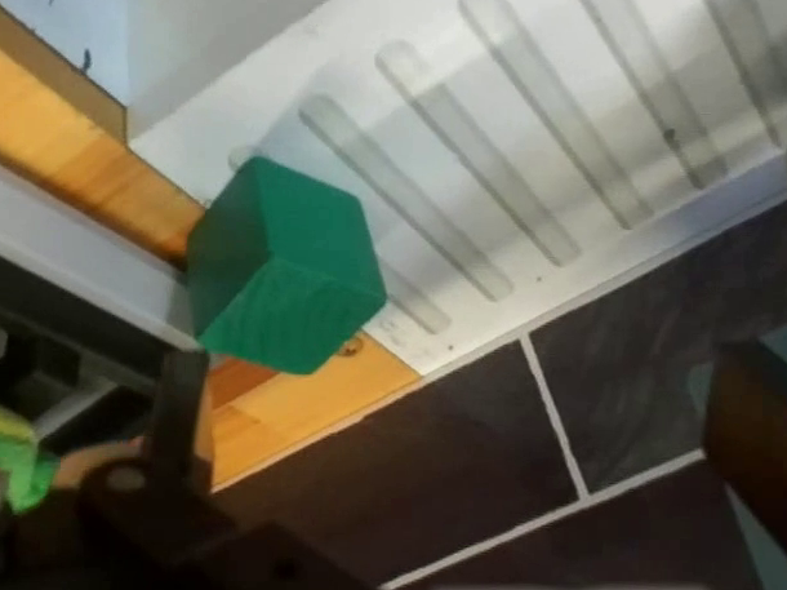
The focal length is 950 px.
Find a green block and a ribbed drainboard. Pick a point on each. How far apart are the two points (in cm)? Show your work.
Green block: at (285, 269), depth ≈ 17.4 cm
Ribbed drainboard: at (534, 112), depth ≈ 19.0 cm
Difference in the image plane ≈ 5.9 cm
Depth difference = 19.0 − 17.4 = 1.6 cm
Straight-line distance = √(difference in the image plane² + depth difference²) = √(5.9² + 1.6²) = 6.1 cm
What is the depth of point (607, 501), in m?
0.21
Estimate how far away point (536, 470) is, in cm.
22.6
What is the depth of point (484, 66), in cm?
18.0
